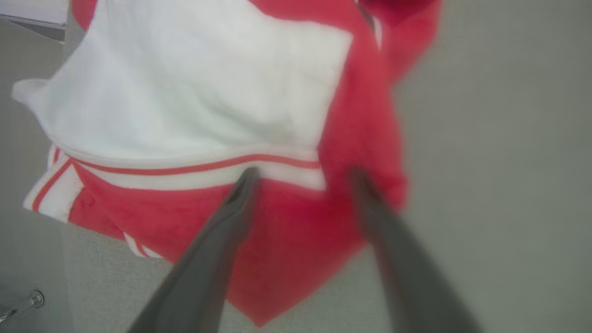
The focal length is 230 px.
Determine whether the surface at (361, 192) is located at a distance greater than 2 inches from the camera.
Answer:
yes
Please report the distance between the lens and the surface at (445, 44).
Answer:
The camera is separated from the surface at (445, 44) by 4.6 inches.
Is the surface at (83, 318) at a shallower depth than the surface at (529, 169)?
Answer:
no
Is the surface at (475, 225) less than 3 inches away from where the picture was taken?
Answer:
no
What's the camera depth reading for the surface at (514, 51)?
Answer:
The estimated depth of the surface at (514, 51) from the camera is 4.5 inches.
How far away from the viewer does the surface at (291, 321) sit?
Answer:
In camera coordinates, the surface at (291, 321) has a depth of 5.2 inches.
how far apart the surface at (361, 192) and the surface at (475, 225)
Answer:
The Euclidean distance from the surface at (361, 192) to the surface at (475, 225) measures 3.2 inches.
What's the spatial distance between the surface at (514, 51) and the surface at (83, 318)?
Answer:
The segment joining the surface at (514, 51) and the surface at (83, 318) has a length of 13.0 inches.
